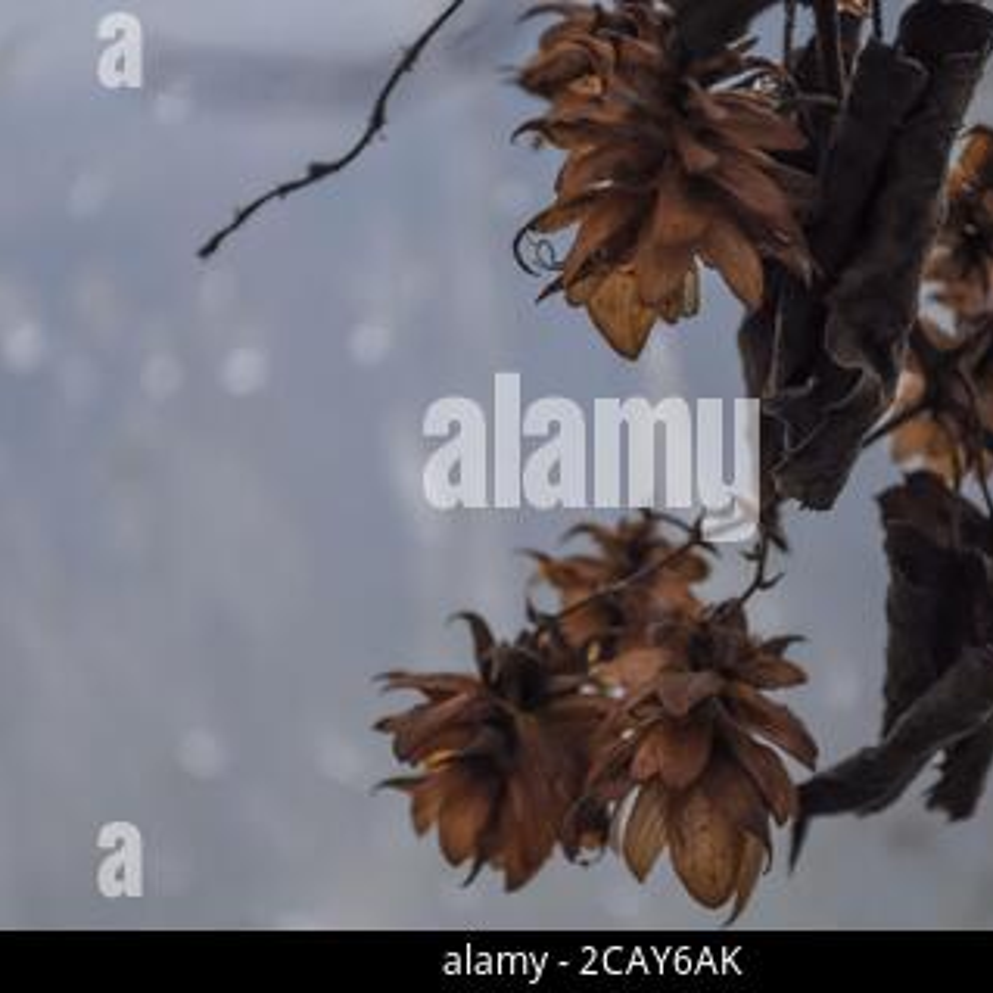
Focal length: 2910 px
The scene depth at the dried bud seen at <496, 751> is 0.35 meters.
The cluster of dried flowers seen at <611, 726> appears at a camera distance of 0.34 meters.
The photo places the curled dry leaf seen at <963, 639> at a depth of 0.35 meters.
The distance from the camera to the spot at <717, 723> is 0.34 meters.
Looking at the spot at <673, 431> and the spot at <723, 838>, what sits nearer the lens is the spot at <723, 838>.
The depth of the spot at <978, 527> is 0.36 meters.
